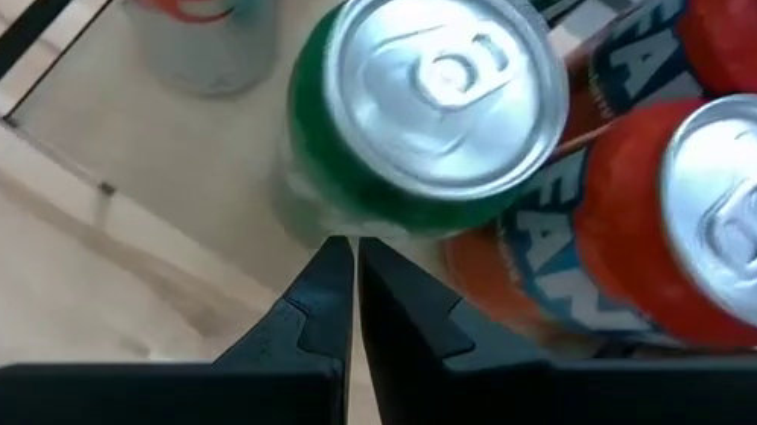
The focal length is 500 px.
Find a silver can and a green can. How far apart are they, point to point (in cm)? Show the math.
Silver can: pixel (734, 164), depth ~ 11.4 cm
Green can: pixel (427, 93), depth ~ 10.2 cm
Offset across the image ~ 7.6 cm
Depth offset = 11.4 - 10.2 = 1.2 cm
Total distance = sqrt(offset across the image**2 + depth offset**2) = sqrt(7.6**2 + 1.2**2) = 7.7 cm
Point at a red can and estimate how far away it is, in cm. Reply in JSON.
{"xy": [646, 248], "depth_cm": 11.4}
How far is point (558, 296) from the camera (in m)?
0.145
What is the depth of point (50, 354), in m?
0.321
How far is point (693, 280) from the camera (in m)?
0.108
